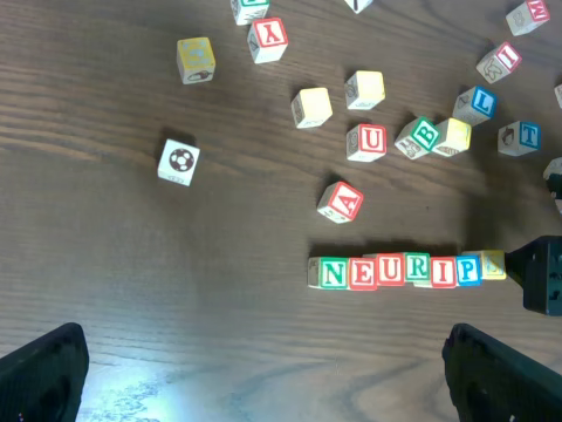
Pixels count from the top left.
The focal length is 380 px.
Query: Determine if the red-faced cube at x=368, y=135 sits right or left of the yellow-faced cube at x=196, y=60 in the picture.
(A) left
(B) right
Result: (B) right
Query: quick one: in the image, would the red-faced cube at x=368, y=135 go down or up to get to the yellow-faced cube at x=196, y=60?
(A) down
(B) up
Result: (B) up
